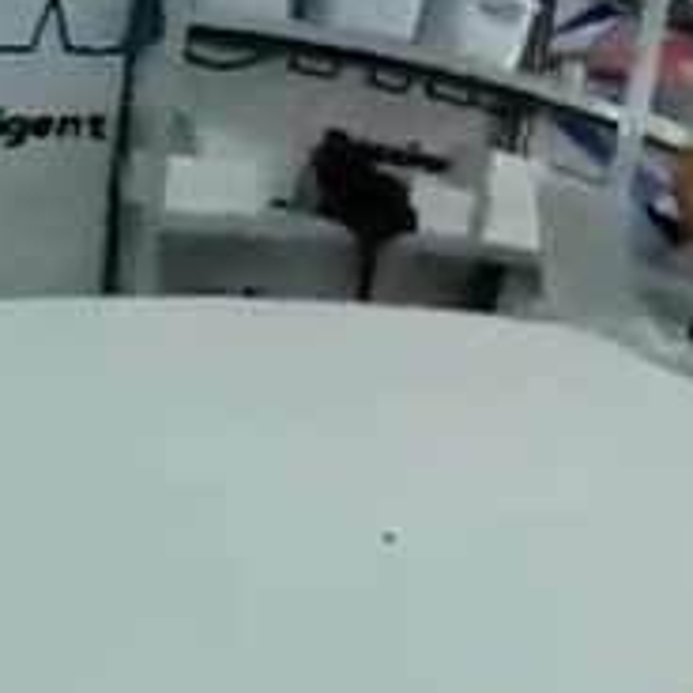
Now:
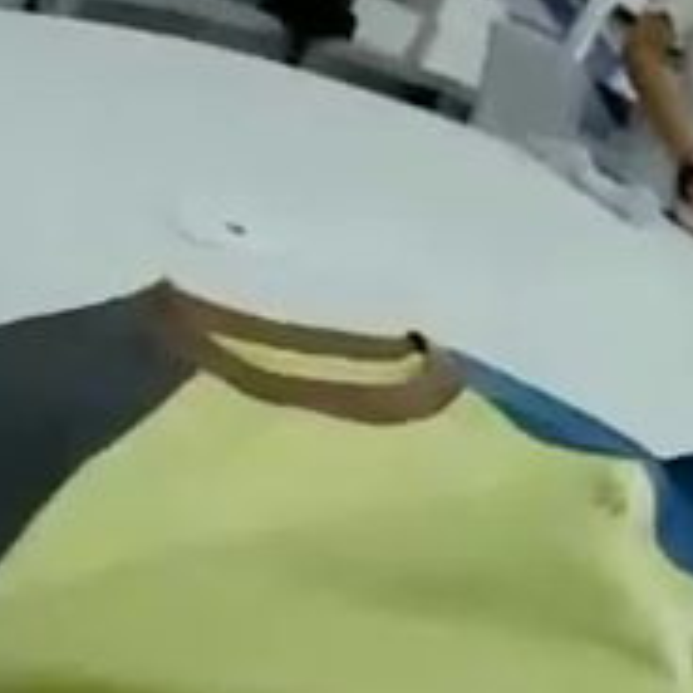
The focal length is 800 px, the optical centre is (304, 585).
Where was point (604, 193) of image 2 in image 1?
[678, 360]
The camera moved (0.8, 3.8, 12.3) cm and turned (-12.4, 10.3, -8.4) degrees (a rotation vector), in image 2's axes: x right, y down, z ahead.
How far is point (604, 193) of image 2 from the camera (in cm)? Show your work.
In image 1: (678, 360)
Lens distortion: too large to triangulate
Depth by eye ≈ 96.9 cm
